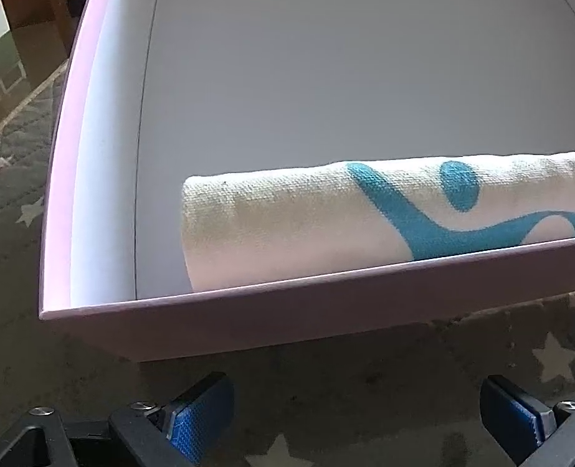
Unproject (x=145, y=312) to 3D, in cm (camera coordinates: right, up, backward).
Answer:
(-3.9, -2.1, -12.3)

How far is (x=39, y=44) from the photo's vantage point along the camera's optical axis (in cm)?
239.9

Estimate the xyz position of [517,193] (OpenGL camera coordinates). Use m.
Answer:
(0.073, 0.014, -0.138)

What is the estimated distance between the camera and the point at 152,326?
13.7 centimetres

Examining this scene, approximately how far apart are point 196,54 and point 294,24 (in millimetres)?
62

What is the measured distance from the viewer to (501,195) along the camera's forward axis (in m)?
0.14

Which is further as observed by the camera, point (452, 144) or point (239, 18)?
point (239, 18)

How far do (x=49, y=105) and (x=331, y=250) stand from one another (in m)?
0.35

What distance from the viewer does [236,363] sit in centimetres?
19.3

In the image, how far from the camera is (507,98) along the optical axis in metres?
0.24

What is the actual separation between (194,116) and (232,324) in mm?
143

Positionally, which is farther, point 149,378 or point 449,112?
point 449,112

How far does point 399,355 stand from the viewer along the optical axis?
7.42 inches

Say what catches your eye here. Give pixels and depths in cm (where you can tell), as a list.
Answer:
- shallow pink box (260, 316): 14.0 cm
- cream canvas shopping bag (460, 210): 13.8 cm
- glass tabletop (335, 390)

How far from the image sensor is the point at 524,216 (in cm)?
13.9

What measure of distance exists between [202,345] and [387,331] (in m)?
0.08

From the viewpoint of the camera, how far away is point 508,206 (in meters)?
0.14

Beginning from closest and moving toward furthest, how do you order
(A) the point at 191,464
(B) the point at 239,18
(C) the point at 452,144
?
(A) the point at 191,464, (C) the point at 452,144, (B) the point at 239,18
